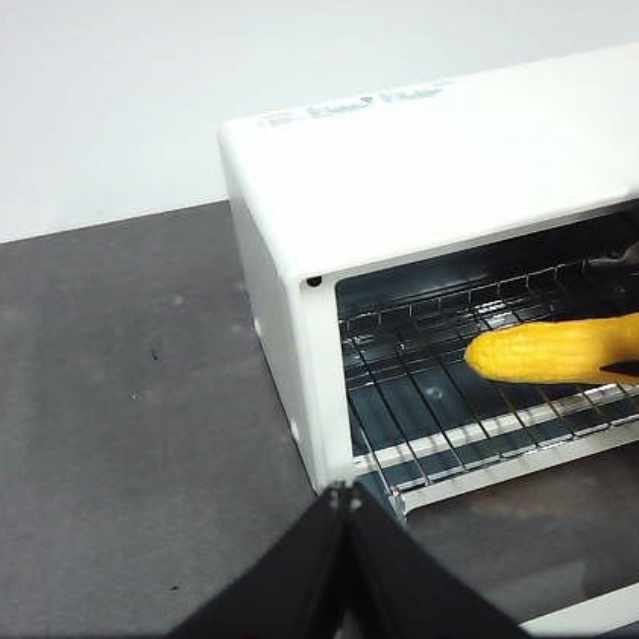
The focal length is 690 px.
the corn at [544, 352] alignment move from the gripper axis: right: 0.112 metres, down: 0.060 metres
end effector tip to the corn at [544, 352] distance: 0.295 metres
